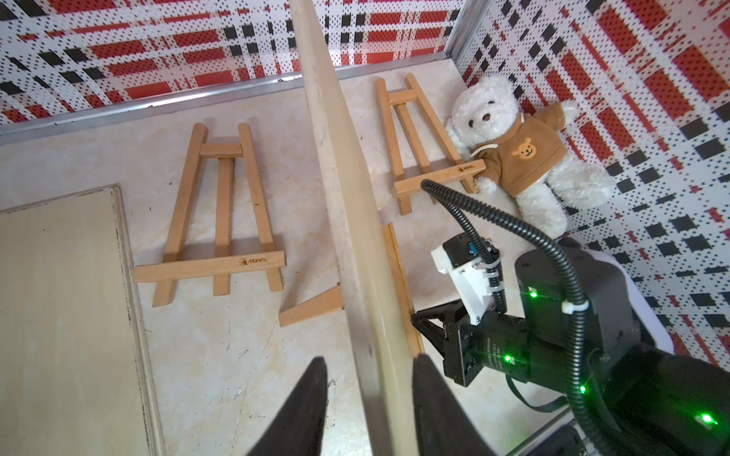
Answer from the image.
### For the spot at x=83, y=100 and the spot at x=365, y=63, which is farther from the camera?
The spot at x=365, y=63

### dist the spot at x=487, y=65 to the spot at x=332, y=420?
74.1cm

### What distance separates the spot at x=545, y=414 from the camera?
42.1cm

